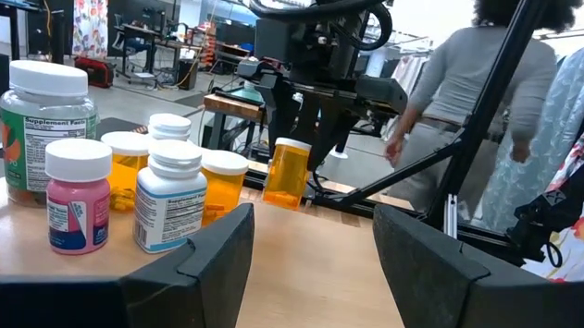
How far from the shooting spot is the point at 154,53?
4.920m

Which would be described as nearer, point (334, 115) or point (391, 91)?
point (391, 91)

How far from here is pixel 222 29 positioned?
16.232 ft

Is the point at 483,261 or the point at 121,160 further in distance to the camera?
the point at 121,160

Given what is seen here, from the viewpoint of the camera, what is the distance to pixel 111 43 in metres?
4.708

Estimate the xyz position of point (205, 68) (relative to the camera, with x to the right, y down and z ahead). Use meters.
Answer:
(-1.523, -1.667, 5.245)

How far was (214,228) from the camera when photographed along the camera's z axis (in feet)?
0.269

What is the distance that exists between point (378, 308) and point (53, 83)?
12.42 inches

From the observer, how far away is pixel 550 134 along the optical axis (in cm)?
224.0

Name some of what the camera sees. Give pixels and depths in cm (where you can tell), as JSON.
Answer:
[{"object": "orange white-capped bottle", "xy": [289, 172], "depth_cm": 30.5}, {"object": "person", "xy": [457, 101]}]

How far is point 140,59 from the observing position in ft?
16.031

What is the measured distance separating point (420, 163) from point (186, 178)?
0.562 m

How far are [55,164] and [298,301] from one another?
194 millimetres

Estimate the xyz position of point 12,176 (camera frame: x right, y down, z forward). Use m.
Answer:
(-0.234, 0.011, 0.248)

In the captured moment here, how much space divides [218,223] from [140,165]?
8.56 inches

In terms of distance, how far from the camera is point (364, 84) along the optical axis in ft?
0.976

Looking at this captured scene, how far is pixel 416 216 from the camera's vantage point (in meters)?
0.734

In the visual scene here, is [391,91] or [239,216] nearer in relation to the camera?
[239,216]
